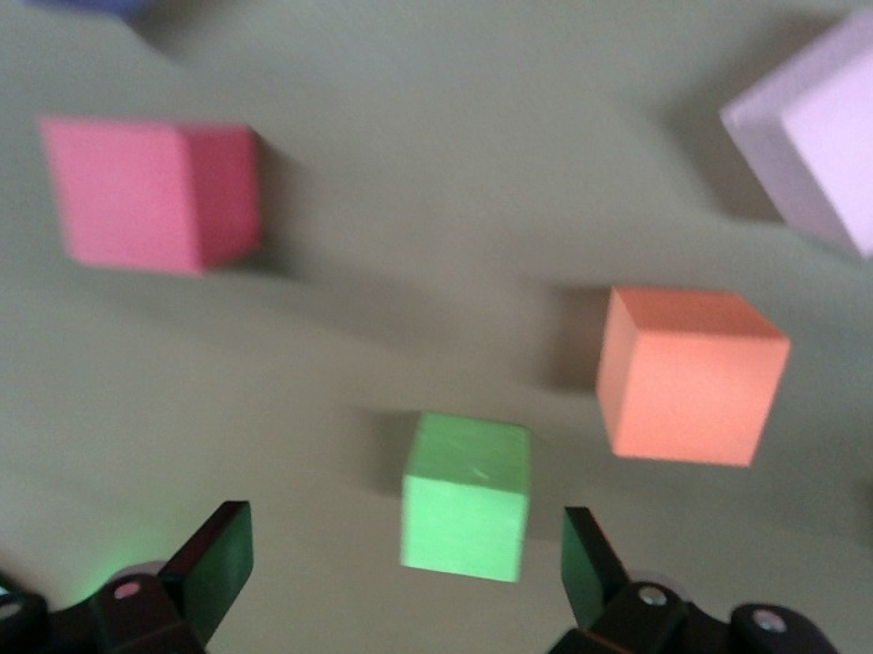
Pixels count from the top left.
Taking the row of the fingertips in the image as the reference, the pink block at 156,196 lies above it.
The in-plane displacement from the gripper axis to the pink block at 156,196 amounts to 10.6 centimeters left and 11.3 centimeters up.
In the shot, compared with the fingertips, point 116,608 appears lower.
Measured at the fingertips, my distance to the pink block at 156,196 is 16.7 centimeters.
